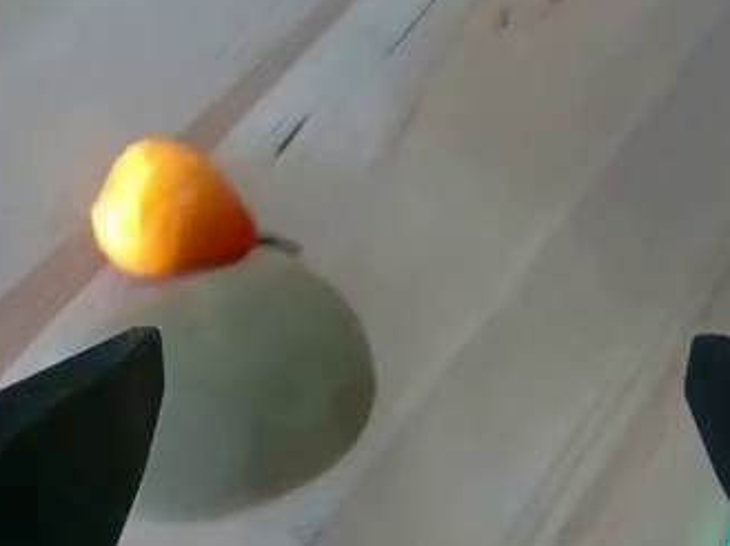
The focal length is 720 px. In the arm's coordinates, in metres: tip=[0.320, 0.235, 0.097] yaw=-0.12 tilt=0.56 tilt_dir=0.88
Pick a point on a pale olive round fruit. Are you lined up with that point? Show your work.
Pale olive round fruit: at (254, 387)
Where the gripper would land: (349, 367)
Offset right in the picture ≈ -0.020 m
Offset up in the picture ≈ -0.003 m
Picture right, in the arm's axes = (cos(yaw), sin(yaw)) = (cos(-0.12), sin(-0.12)) = (0.993, -0.120)
Picture up, in the arm's axes = (-sin(yaw), cos(yaw)) = (0.120, 0.993)
Move = offset right × picture right + offset up × picture up = -0.020 × (0.993, -0.120) + (-0.003) × (0.120, 0.993) = (-0.020, -0.001) m
Target = tip + move = (0.320, 0.235) + (-0.020, -0.001) = (0.300, 0.234) m
Distance to move = √((-0.020)² + (-0.001)²) = 0.02002 m
Lined up (within 0.02 m)? 0.02002 ≥ 0.02, so no
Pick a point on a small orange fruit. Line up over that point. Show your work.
Small orange fruit: at (174, 209)
Where the gripper would land: (349, 367)
Offset right in the picture ≈ -0.035 m
Offset up in the picture ≈ 0.033 m
Picture right, in the arm's axes = (cos(yaw), sin(yaw)) = (cos(-0.12), sin(-0.12)) = (0.993, -0.120)
Picture up, in the arm's axes = (-sin(yaw), cos(yaw)) = (0.120, 0.993)
Move = offset right × picture right + offset up × picture up = -0.035 × (0.993, -0.120) + 0.033 × (0.120, 0.993) = (-0.031, 0.037) m
Target = tip + move = (0.320, 0.235) + (-0.031, 0.037) = (0.289, 0.272) m
Distance to move = √((-0.031)² + 0.037²) = 0.048 m
Lined up to begin with (within 0.02 m)? 0.048 ≥ 0.02, so no
